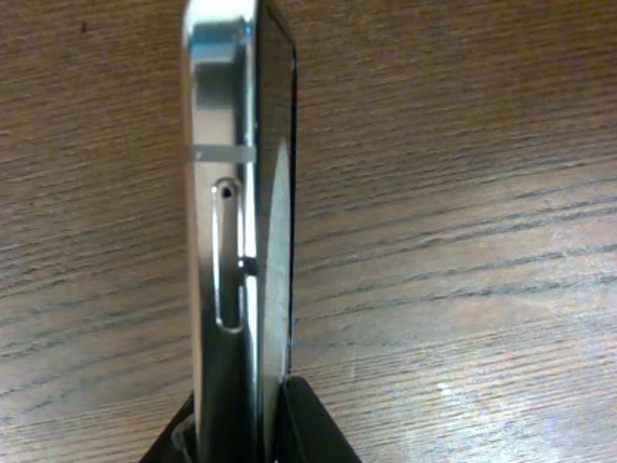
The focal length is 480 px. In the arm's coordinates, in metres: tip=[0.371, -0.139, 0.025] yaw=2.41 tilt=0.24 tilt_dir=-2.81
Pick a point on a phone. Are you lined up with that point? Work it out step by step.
Phone: at (238, 65)
Going straight down, the gripper lands at: (259, 400)
Gap right in the picture ≈ -0.005 m
Gap up in the picture ≈ 0.060 m
Picture right, in the arm's axes = (cos(yaw), sin(yaw)) = (cos(2.41), sin(2.41)) = (-0.744, 0.668)
Picture up, in the arm's axes = (-sin(yaw), cos(yaw)) = (-0.668, -0.744)
Move = gap right × picture right + gap up × picture up = -0.005 × (-0.744, 0.668) + 0.060 × (-0.668, -0.744) = (-0.036, -0.048) m
New position = tip + move = (0.371, -0.139) + (-0.036, -0.048) = (0.335, -0.187) m
Distance to move = √((-0.036)² + (-0.048)²) = 0.060 m
Lined up (within 0.02 m)? 0.060 ≥ 0.02, so no
